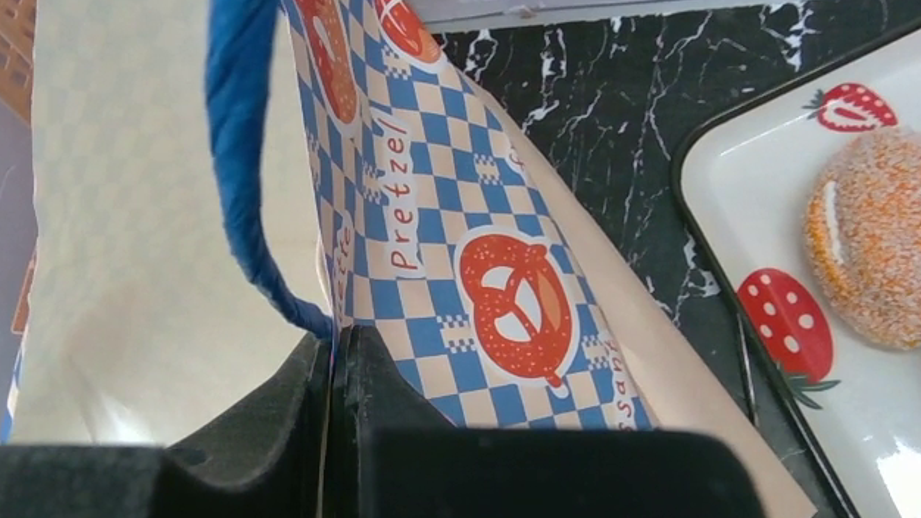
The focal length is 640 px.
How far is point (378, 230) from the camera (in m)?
0.18
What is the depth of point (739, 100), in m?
0.39
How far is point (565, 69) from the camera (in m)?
0.48
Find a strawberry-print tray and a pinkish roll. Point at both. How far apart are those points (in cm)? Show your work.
Strawberry-print tray: pixel (845, 402), depth ~ 33.1 cm
Pinkish roll: pixel (884, 236), depth ~ 30.0 cm
Offset in the image plane ~ 8.6 cm
Depth offset = 33.1 - 30.0 = 3.1 cm
Distance = sqrt(offset in the image plane**2 + depth offset**2) = sqrt(8.6**2 + 3.1**2) = 9.1 cm
